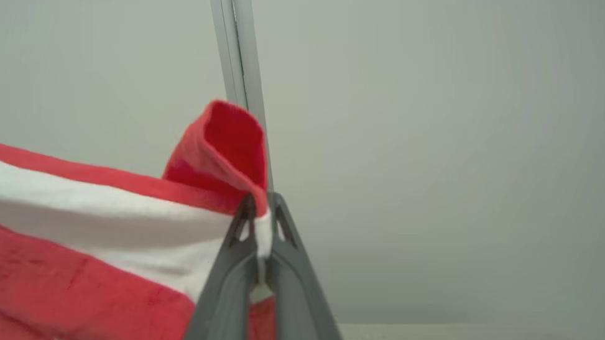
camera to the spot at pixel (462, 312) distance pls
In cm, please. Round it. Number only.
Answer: 70
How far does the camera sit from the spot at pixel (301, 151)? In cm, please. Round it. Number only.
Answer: 61
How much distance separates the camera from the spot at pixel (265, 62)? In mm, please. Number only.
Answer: 557
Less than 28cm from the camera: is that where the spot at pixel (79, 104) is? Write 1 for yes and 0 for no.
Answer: 0
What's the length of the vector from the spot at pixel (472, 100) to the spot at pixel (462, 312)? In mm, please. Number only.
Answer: 469
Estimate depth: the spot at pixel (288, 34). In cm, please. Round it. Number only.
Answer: 54
